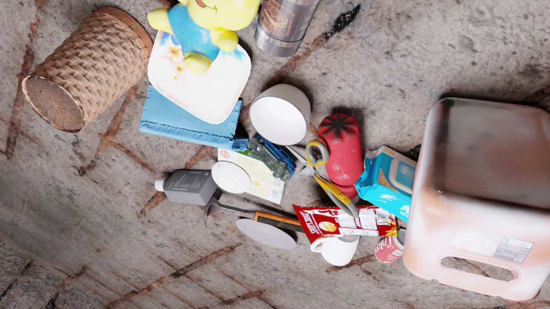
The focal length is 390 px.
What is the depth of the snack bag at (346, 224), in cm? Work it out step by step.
Edge pixels: (299, 222), (397, 223)
Physical span parallel to the image plane ~ 20.9 cm
Span in pixels = sqrt((397 - 299)**2 + (223 - 222)**2) = 98 px
Depth = focal length * physical span / span in pixels = 390 * 20.9 / 98 = 83.2 cm
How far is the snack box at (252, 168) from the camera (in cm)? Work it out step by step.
Edge pixels: (218, 148), (279, 204)
Physical span parallel to the image plane ~ 19.6 cm
Span in pixels = sqrt((279 - 218)**2 + (204 - 148)**2) = 83 px
Depth = focal length * physical span / span in pixels = 390 * 19.6 / 83 = 92.1 cm
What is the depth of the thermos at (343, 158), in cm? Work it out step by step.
Edge pixels: (346, 114), (355, 204)
Physical span parallel to the image plane ~ 17.7 cm
Span in pixels = sqrt((355 - 346)**2 + (204 - 114)**2) = 90 px
Depth = focal length * physical span / span in pixels = 390 * 17.7 / 90 = 76.7 cm
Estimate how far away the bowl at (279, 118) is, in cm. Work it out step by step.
Edge pixels: (279, 83), (280, 145)
Physical span parallel to the image plane ~ 11.5 cm
Span in pixels = sqrt((280 - 279)**2 + (145 - 83)**2) = 62 px
Depth = focal length * physical span / span in pixels = 390 * 11.5 / 62 = 72.3 cm
